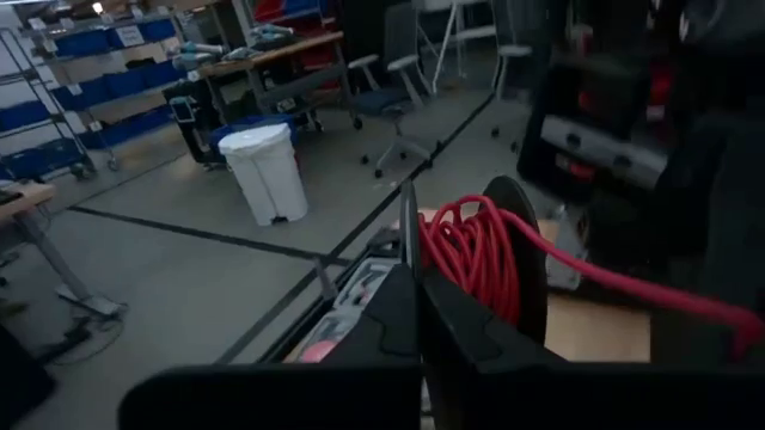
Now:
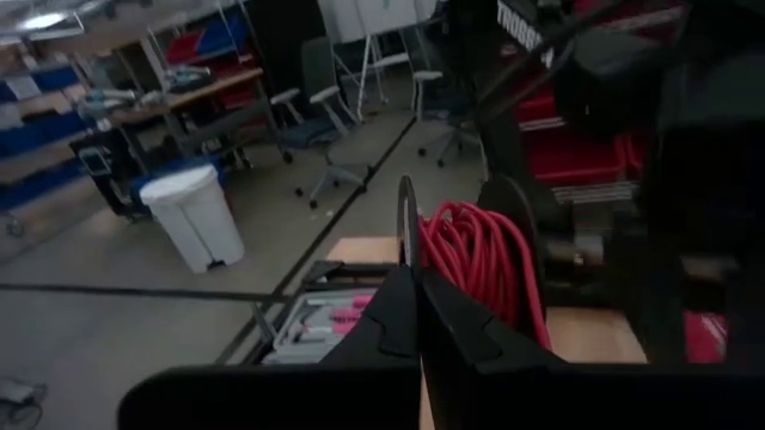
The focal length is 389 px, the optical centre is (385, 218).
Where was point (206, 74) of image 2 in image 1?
[289, 34]
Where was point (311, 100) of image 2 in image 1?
[388, 68]
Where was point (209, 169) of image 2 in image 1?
[283, 127]
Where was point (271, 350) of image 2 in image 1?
[331, 309]
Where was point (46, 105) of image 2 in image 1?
[146, 54]
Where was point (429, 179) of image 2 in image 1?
[499, 162]
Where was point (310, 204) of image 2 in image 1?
[375, 173]
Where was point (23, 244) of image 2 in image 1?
[118, 178]
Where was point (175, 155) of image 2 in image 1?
[253, 111]
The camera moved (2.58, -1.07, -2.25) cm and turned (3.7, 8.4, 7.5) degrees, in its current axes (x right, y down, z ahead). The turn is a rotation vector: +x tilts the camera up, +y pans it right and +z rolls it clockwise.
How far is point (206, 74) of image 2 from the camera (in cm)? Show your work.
In image 1: (289, 34)
Lens distortion: small
With the camera's turn undone = (289, 34) rotated by (-3.7, -8.4, -7.5) degrees = (207, 73)
Parallax in x = 207 - 206 = 1 px, too small to triangulate
Estimated depth: about 393.6 cm
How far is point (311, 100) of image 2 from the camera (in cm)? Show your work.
In image 1: (388, 68)
Lens distortion: small
With the camera's turn undone = (388, 68) rotated by (-3.7, -8.4, -7.5) degrees = (313, 99)
Parallax in x = 313 - 311 = 2 px, too small to triangulate
Estimated depth: about 269.0 cm
